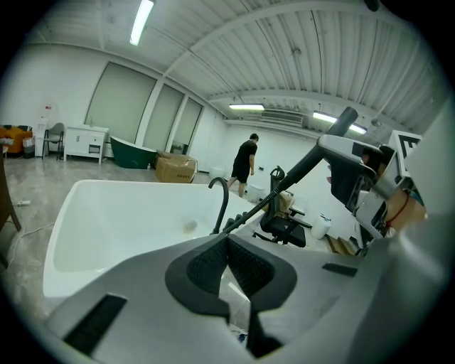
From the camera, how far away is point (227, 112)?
4164 millimetres

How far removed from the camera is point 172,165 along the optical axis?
215.6cm

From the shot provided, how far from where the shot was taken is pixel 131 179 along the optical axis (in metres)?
1.74

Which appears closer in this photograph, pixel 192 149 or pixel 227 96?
pixel 227 96

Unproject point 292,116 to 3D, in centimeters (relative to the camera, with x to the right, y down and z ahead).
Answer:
(186.5, -185.2, 248.5)

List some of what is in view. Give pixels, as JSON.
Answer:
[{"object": "hose", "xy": [254, 208]}]

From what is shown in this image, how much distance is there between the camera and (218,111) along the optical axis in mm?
4059

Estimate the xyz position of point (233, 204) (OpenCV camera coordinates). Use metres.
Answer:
(0.076, 0.271, 1.291)

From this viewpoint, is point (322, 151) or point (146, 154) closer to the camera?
point (322, 151)

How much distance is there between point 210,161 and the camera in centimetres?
493.5

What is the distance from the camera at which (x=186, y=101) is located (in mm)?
3072

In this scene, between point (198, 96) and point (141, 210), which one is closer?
point (141, 210)

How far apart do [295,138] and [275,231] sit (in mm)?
3362

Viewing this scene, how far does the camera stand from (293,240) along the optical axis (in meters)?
1.01

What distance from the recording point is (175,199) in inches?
38.32

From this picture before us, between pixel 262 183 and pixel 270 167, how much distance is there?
0.61 m

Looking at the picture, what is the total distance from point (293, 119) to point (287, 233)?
122.85 inches

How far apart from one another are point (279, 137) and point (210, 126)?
2.77m
